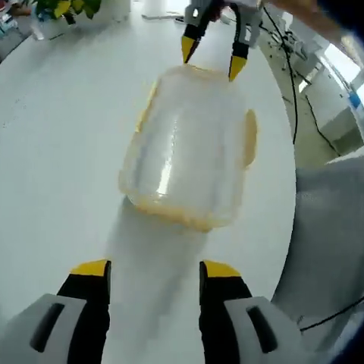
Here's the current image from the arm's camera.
Input: how far away is the surface at (62, 174) from the camera in this shot
Use m. Round it. Answer in a sentence.
Output: It's 0.18 m away.
Input: What distance separates the surface at (40, 117) from the camera? Use m. Round it. Answer in a sentence.
Output: It's about 0.19 m away.
Input: Which lies at the greater depth: the closed container at (189, 148) or the surface at (153, 281)? Answer in a sentence.
Output: The closed container at (189, 148) lies farther out.
Input: What's the range from the camera to the surface at (219, 216)? Use m. Round it. Tell me briefly.
Output: Around 0.21 m.
Input: Which one's further back, the surface at (52, 268) or the surface at (281, 260)? Answer in a sentence.
Output: My answer is the surface at (281, 260).
Input: At what distance from the camera does the surface at (104, 232) appear? Use m. Round it. Answer in a sentence.
Output: It's about 0.17 m away.
Input: How much distance lies between the surface at (219, 216) and the closed container at (189, 148), point to point? Use m. Round it. Tell me briefly.
Output: Just about 0.10 m.
